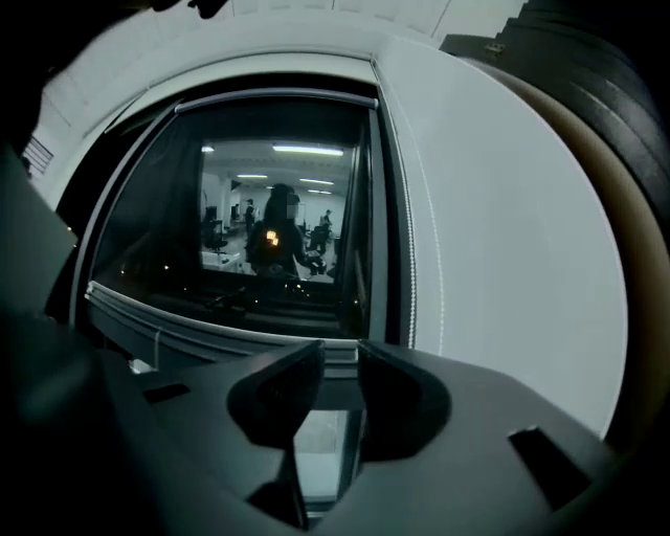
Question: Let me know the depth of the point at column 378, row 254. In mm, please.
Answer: Roughly 295 mm

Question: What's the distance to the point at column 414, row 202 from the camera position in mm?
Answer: Roughly 294 mm

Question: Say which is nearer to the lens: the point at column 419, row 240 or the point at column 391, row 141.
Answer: The point at column 419, row 240

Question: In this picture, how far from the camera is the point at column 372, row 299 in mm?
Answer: Roughly 273 mm

